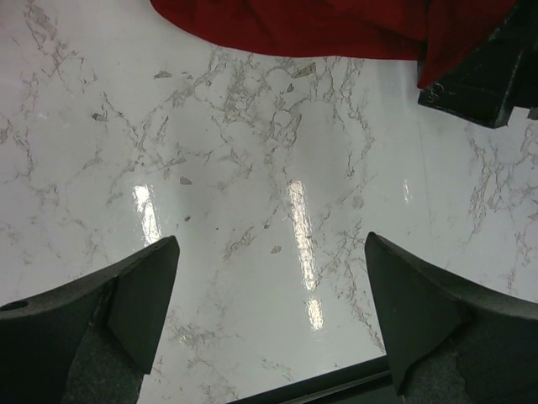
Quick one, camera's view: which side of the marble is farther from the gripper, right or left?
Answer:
left
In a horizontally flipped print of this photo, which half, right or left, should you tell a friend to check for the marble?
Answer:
right
